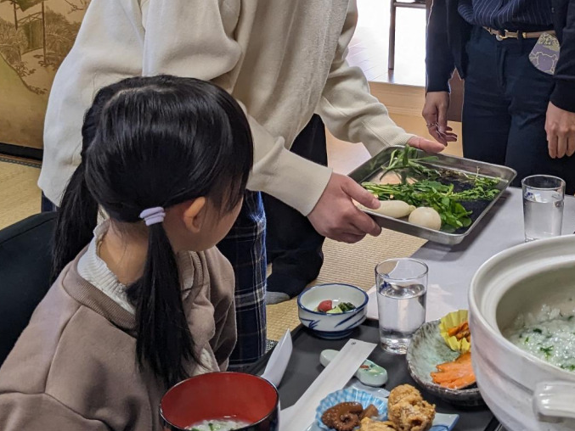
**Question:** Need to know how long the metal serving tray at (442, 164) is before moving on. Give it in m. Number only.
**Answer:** 0.280

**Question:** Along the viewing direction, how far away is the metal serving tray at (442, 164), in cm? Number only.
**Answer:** 269.6

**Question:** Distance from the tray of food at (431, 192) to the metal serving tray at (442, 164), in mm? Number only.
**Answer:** 169

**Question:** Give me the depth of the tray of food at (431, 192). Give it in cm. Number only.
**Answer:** 253.3

